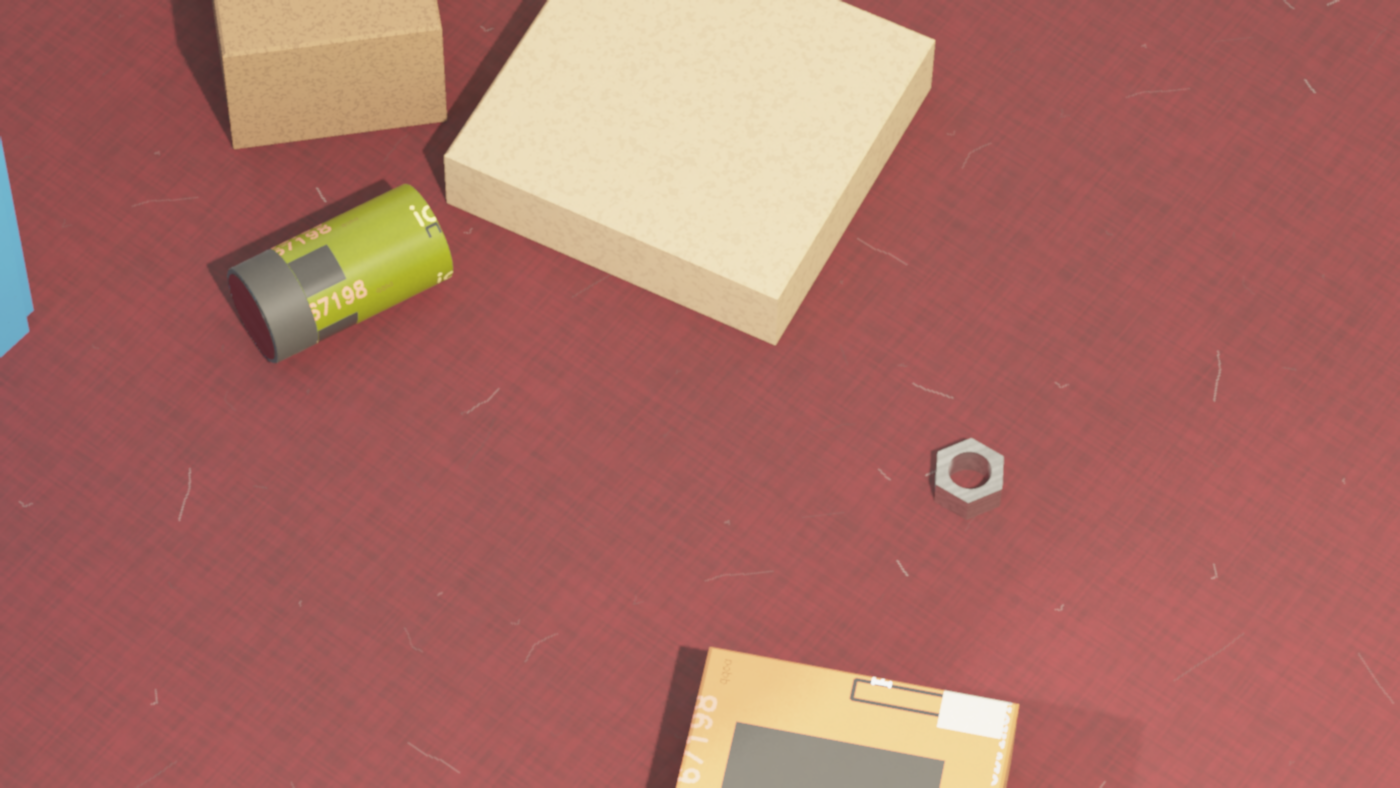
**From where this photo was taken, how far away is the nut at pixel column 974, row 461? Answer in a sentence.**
The distance between the lens and the nut at pixel column 974, row 461 is 1.164 m.

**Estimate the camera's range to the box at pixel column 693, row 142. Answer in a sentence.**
The box at pixel column 693, row 142 is at a depth of 1.193 m.

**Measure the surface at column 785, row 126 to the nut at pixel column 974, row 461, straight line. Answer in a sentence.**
distance from the surface at column 785, row 126 to the nut at pixel column 974, row 461 is roughly 0.100 m

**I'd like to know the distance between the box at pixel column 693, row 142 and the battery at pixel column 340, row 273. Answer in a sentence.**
The straight-line distance between the box at pixel column 693, row 142 and the battery at pixel column 340, row 273 is 0.096 m.

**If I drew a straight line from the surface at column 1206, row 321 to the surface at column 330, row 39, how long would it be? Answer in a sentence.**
The actual distance between the surface at column 1206, row 321 and the surface at column 330, row 39 is close to 0.230 m.

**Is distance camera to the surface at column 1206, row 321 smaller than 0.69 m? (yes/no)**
no

